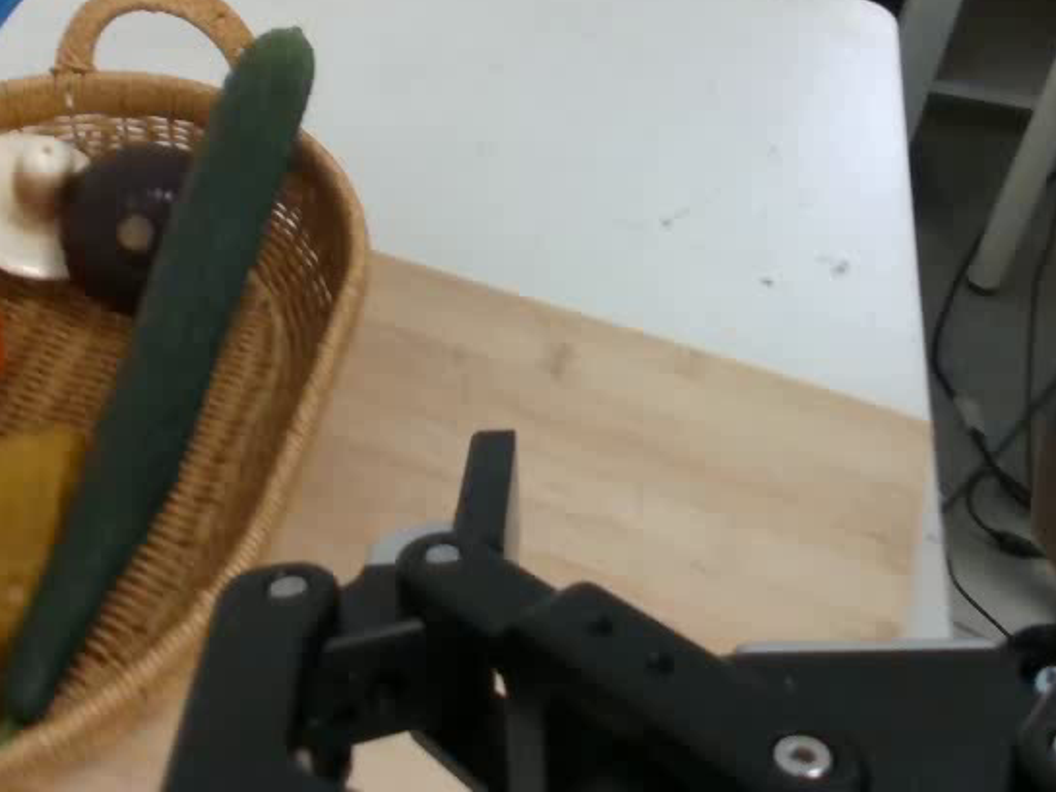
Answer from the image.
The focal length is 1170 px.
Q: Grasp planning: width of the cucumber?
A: 3.4 centimeters
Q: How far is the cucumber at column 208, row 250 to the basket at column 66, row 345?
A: 12.7 centimeters
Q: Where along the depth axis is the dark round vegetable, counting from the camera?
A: 53.3 centimeters
